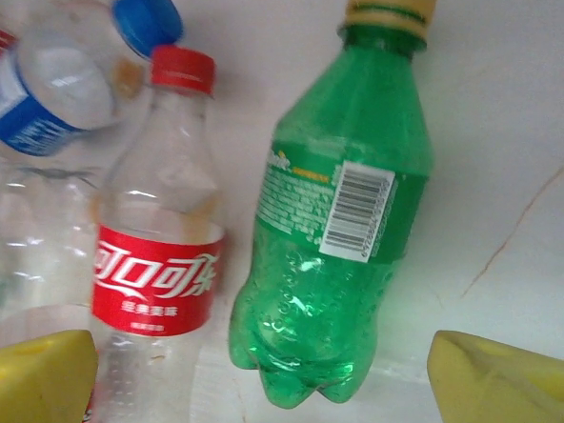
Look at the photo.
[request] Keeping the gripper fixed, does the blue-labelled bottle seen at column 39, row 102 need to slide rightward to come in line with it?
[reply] Yep
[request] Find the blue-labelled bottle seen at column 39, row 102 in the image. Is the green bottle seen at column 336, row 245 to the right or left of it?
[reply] right
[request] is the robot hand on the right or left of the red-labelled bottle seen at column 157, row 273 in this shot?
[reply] right
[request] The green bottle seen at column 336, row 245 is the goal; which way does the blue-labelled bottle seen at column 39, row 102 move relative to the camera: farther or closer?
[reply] closer
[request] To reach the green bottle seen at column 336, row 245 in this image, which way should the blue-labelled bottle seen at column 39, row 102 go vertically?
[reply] down
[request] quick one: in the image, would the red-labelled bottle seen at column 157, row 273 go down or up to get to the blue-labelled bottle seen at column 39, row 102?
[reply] up
